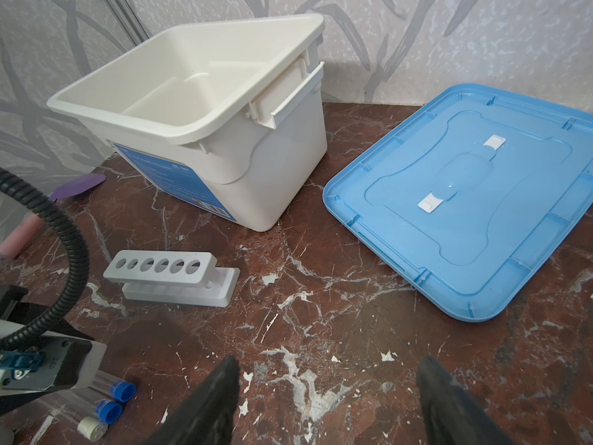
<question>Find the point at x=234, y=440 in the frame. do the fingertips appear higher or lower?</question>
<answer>The fingertips are higher in the frame.</answer>
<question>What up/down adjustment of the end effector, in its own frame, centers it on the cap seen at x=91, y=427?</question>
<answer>Should be 18.7 cm down.</answer>
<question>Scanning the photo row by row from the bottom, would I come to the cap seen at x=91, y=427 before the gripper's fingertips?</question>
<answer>Yes.</answer>
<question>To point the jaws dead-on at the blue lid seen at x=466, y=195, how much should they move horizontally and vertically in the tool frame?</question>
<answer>Move the gripper 18.0 cm to the right and 2.4 cm down.</answer>
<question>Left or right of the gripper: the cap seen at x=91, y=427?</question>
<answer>The cap seen at x=91, y=427? left.</answer>
